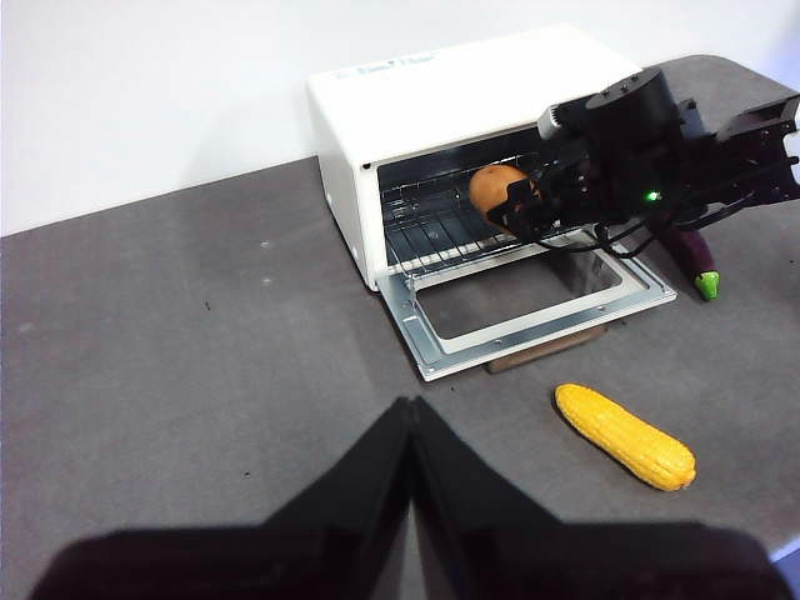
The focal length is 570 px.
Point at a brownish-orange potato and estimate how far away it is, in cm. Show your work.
Pixel: (490, 181)
Opposite edges: (473, 205), (509, 166)
Size in the image = sqrt((509 - 473)^2 + (205 - 166)^2) = 53 px
Physical size: about 6.0 cm
Depth = focal length * physical size / size in the image = 570 * 6.0 / 53 = 64.5 cm
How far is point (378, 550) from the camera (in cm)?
8.5
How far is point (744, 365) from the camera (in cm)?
59.5
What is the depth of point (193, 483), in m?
0.534
